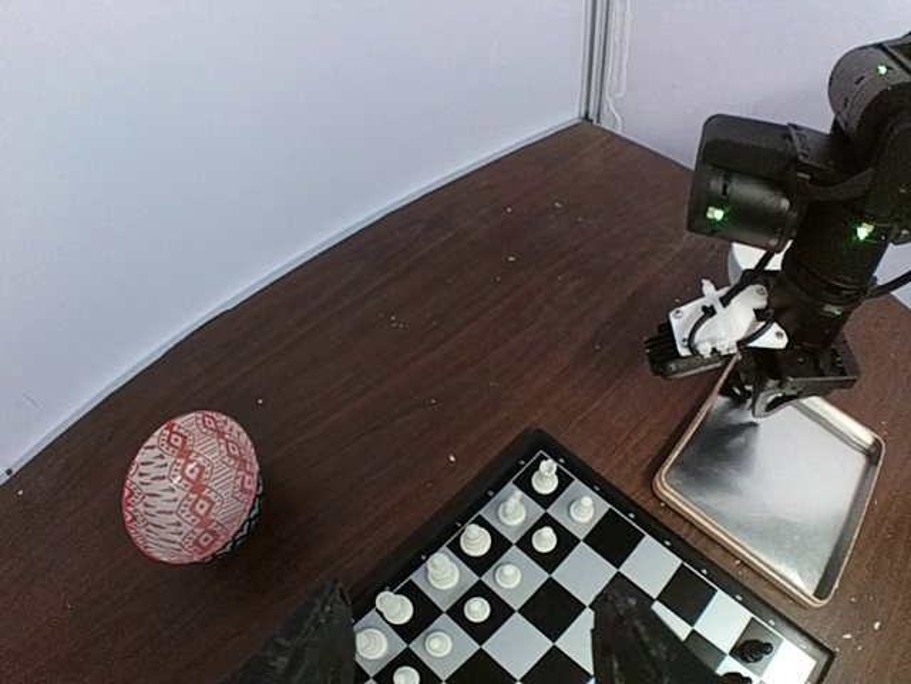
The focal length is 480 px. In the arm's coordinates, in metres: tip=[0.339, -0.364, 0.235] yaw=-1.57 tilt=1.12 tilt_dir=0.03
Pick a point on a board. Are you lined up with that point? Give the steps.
Board: at (533, 640)
Going straight down, the gripper lands at: (490, 662)
Gap right in the picture ≈ 0.026 m
Gap up in the picture ≈ 0.013 m
Picture right, in the arm's axes = (cos(yaw), sin(yaw)) = (cos(-1.57), sin(-1.57)) = (0.001, -1.000)
Picture up, in the arm's axes = (-sin(yaw), cos(yaw)) = (1.000, 0.001)
Move = gap right × picture right + gap up × picture up = 0.026 × (0.001, -1.000) + 0.013 × (1.000, 0.001) = (0.013, -0.026) m
New position = tip + move = (0.339, -0.364) + (0.013, -0.026) = (0.352, -0.390) m
Length of the move = √(0.013² + (-0.026)²) = 0.029 m
Lined up (within 0.02 m)? 0.029 ≥ 0.02, so no
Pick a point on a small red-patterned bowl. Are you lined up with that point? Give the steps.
Small red-patterned bowl: at (194, 480)
Going straight down, the gripper lands at: (490, 662)
Gap right in the picture ≈ -0.235 m
Gap up in the picture ≈ 0.117 m
Picture right, in the arm's axes = (cos(yaw), sin(yaw)) = (cos(-1.57), sin(-1.57)) = (0.001, -1.000)
Picture up, in the arm's axes = (-sin(yaw), cos(yaw)) = (1.000, 0.001)
Move = gap right × picture right + gap up × picture up = -0.235 × (0.001, -1.000) + 0.117 × (1.000, 0.001) = (0.117, 0.235) m
New position = tip + move = (0.339, -0.364) + (0.117, 0.235) = (0.456, -0.129) m
Length of the move = √(0.117² + 0.235²) = 0.263 m
Lined up (within 0.02 m)? 0.263 ≥ 0.02, so no
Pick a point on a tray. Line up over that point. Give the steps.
Tray: at (779, 485)
Going straight down, the gripper lands at: (490, 662)
Gap right in the picture ≈ 0.230 m
Gap up in the picture ≈ 0.107 m
Picture right, in the arm's axes = (cos(yaw), sin(yaw)) = (cos(-1.57), sin(-1.57)) = (0.001, -1.000)
Picture up, in the arm's axes = (-sin(yaw), cos(yaw)) = (1.000, 0.001)
Move = gap right × picture right + gap up × picture up = 0.230 × (0.001, -1.000) + 0.107 × (1.000, 0.001) = (0.107, -0.230) m
New position = tip + move = (0.339, -0.364) + (0.107, -0.230) = (0.446, -0.594) m
Length of the move = √(0.107² + (-0.230)²) = 0.254 m
Lined up before the move (within 0.02 m)? 0.254 ≥ 0.02, so no
